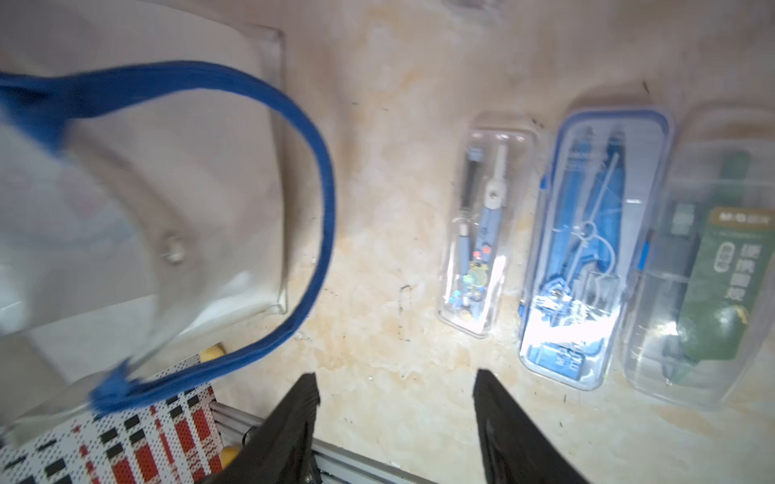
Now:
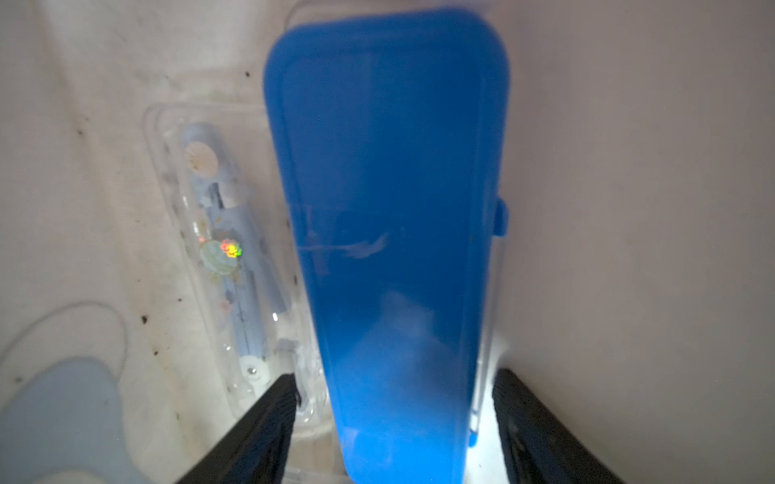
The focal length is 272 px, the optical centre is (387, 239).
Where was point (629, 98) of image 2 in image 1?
[328, 94]
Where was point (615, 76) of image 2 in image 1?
[325, 88]
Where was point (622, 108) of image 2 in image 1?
[327, 96]
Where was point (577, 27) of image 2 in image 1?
[320, 74]
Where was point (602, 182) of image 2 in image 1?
[325, 115]
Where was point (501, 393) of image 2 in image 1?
on the gripper
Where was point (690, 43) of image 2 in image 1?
[334, 83]
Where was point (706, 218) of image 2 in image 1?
[339, 126]
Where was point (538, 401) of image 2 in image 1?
on the gripper
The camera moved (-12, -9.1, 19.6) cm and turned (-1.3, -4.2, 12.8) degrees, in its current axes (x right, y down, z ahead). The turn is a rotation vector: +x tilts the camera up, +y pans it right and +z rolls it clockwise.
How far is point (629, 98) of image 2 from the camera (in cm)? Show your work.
Match in image 1: (328, 94)
Lens distortion: small, but non-square pixels can throw off triangulation
Estimated depth ≈ 6.1 cm
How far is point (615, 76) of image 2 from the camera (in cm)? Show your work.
Match in image 1: (325, 88)
Lens distortion: small, but non-square pixels can throw off triangulation
Estimated depth ≈ 6.1 cm
